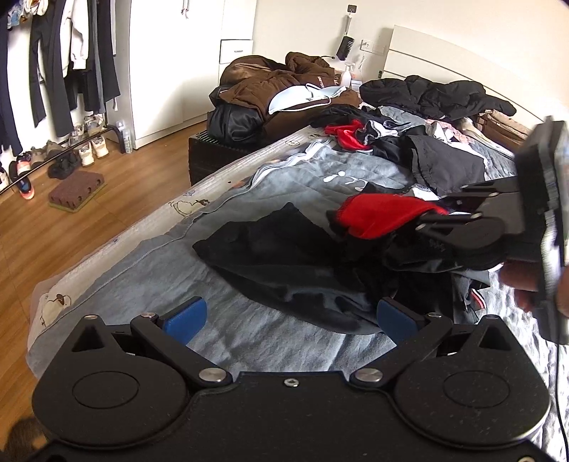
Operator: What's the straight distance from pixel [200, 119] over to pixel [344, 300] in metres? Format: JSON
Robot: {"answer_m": 1.936}
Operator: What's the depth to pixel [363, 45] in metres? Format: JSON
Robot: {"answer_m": 1.456}
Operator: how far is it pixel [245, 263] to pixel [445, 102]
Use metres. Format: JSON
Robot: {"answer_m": 1.308}
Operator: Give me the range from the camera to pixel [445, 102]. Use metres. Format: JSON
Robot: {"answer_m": 1.042}
